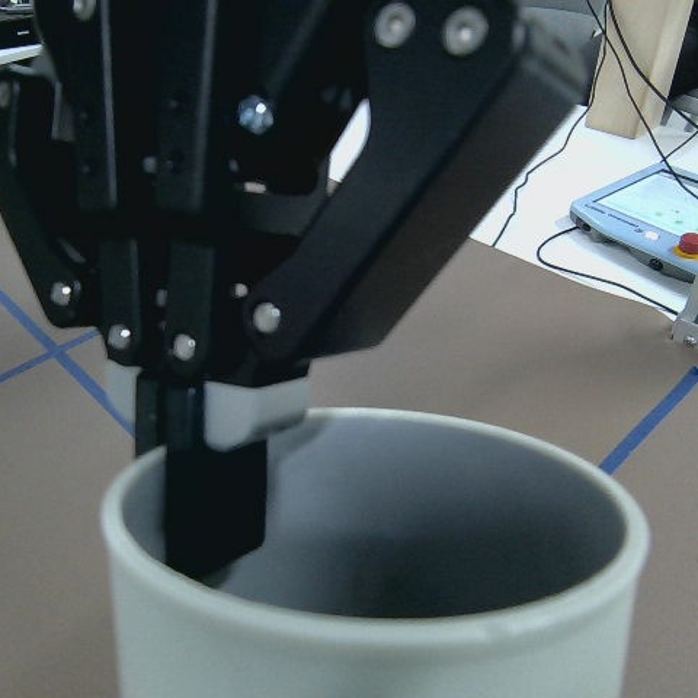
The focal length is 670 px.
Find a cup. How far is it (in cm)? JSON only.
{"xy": [444, 556], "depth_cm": 14.5}
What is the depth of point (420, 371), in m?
0.546
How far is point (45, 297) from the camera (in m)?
0.148
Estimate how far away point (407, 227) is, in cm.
10.2
